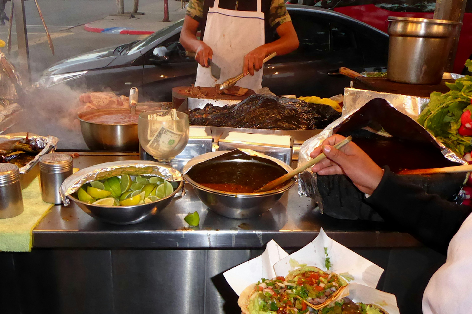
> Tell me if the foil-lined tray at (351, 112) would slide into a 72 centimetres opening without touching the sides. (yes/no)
yes
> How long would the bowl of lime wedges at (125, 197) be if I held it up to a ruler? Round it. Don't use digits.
twenty centimetres
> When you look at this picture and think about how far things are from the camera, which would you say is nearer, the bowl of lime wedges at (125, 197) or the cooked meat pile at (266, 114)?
the bowl of lime wedges
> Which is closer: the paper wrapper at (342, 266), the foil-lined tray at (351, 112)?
the paper wrapper
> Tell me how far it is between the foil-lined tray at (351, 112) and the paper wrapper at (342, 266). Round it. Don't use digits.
thirty-three centimetres
